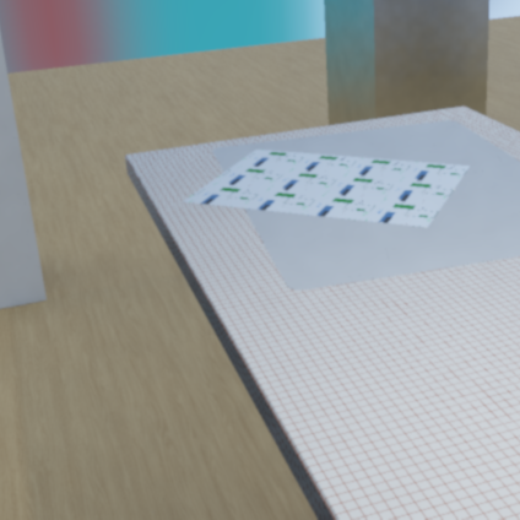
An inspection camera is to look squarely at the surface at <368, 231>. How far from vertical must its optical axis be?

about 0 degrees

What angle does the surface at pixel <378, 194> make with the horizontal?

about 0 degrees

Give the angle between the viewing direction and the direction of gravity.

about 66 degrees

